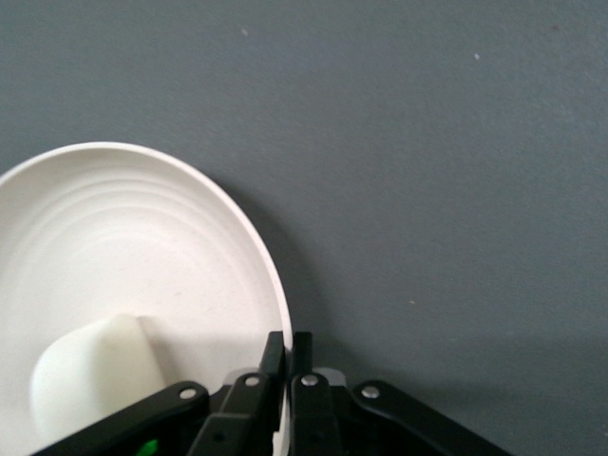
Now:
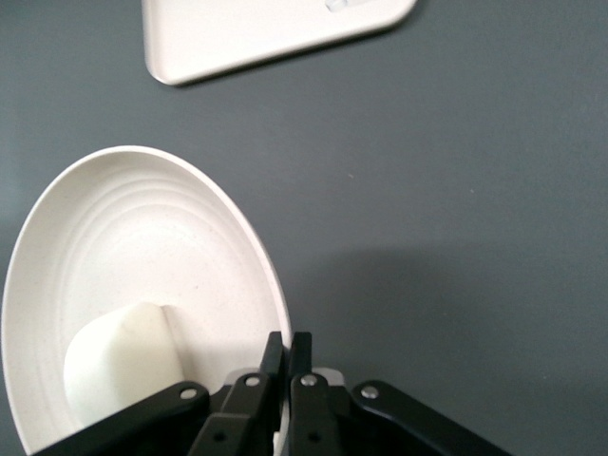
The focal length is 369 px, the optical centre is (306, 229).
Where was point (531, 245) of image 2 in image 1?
[596, 166]
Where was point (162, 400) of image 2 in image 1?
on the gripper
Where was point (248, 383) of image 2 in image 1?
on the gripper
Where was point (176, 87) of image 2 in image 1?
out of view
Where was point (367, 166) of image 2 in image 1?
[287, 16]
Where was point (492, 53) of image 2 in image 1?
out of view
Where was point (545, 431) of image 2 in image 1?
out of view
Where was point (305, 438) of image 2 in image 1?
on the gripper
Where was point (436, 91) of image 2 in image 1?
out of view
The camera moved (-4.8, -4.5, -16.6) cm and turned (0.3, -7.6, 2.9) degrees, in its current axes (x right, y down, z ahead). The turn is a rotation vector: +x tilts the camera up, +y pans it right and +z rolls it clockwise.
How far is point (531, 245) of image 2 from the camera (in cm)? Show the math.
In image 1: (596, 166)
Lens distortion: small
Without the rotation = (596, 166) rotated by (-0.3, 7.6, -2.9) degrees = (680, 142)
Parallax in x = 680 - 531 = 149 px
Pixels from centre = 680 - 306 = 374 px
Depth = (focal length * move right - pixels from centre * move ahead) / parallax = (369 * (-4.8) - 374 * (-16.6)) / 149 = (-1771.2 - (-6208.4)) / 149 = 4437.2 / 149 = 29.8 cm
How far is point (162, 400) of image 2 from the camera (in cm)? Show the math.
In image 1: it moves with the camera, so can't triangulate
Depth by eye: about 10.9 cm
